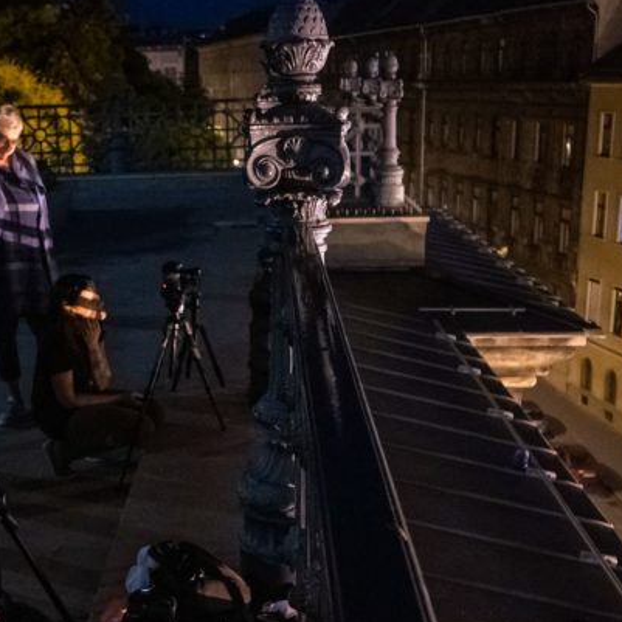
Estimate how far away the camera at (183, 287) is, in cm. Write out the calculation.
Edges: (170, 260), (170, 313)
True size ≈ 34.1 cm
Size in the image = 313 - 260 = 53 px
Focal length ≈ 1030 px
Distance = focal length · true size / size in the image = 1030 · 34.1 / 53 = 662.7 cm
